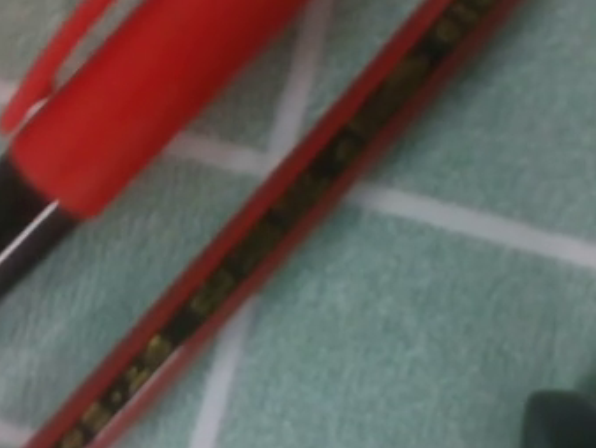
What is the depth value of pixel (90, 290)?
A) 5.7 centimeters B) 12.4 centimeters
B)
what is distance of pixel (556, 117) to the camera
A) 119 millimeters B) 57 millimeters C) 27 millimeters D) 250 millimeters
A)
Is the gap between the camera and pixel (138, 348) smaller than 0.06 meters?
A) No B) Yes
A)
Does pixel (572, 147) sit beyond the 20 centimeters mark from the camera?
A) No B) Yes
A)
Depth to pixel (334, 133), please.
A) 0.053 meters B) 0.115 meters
B)
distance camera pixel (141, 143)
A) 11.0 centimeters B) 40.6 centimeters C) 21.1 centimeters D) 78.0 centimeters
A)
